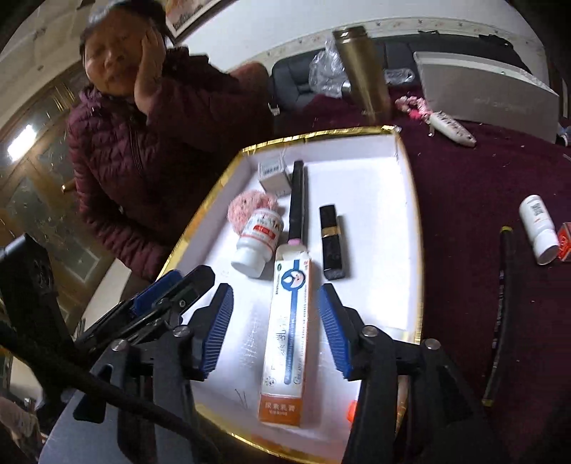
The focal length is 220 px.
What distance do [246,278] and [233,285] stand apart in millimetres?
15

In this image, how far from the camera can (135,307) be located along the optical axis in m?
0.153

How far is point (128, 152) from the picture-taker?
335 millimetres

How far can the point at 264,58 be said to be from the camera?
1.328 m

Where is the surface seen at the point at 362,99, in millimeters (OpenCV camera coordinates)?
(148, -227, 299)

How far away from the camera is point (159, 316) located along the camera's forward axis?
0.361 ft

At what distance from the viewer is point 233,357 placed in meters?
0.161

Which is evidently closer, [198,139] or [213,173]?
[198,139]

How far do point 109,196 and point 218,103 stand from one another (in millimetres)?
334

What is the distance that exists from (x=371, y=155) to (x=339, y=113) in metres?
0.199

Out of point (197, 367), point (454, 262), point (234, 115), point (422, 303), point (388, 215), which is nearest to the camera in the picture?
point (197, 367)

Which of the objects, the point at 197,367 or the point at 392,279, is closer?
the point at 197,367

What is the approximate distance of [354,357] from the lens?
0.223 feet

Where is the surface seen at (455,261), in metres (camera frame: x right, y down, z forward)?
(0.147, 0.022, 0.133)

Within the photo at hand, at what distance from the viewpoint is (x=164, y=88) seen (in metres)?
0.236

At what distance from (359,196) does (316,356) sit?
0.534 ft

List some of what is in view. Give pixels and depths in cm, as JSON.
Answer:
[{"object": "ointment carton", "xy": [287, 339], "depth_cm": 13.8}, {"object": "gold-rimmed tray", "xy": [416, 250], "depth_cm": 12.0}]

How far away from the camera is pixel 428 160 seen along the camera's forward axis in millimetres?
211
